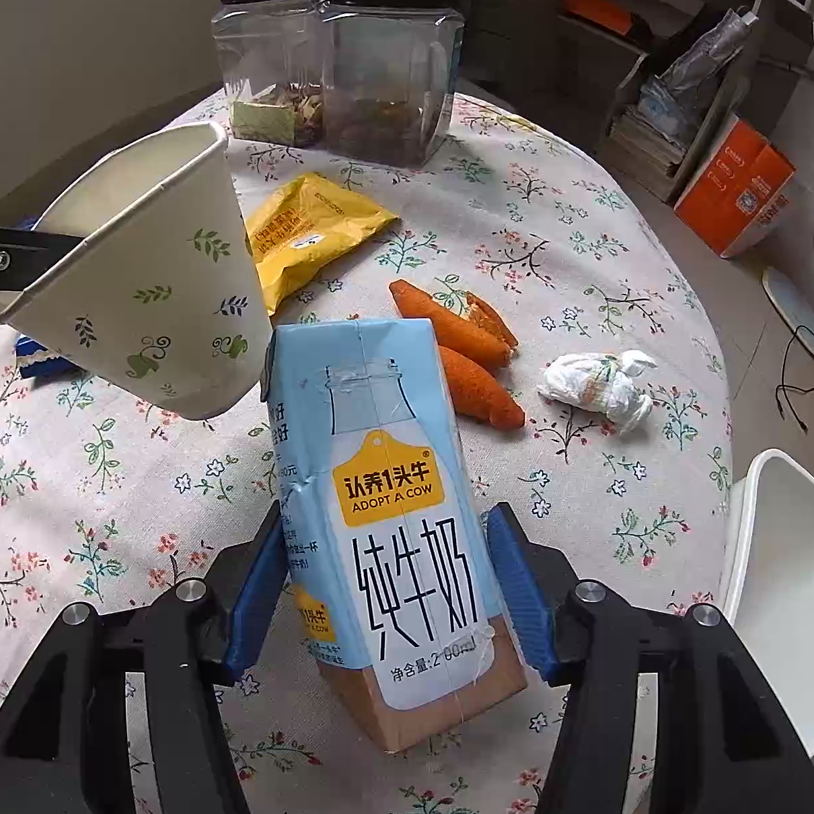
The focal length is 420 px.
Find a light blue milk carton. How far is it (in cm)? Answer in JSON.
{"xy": [394, 508], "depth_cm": 10.0}
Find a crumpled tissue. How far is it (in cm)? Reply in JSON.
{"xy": [597, 381], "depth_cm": 18.8}
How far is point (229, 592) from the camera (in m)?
0.077
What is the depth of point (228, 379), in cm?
12.5
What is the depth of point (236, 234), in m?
0.099
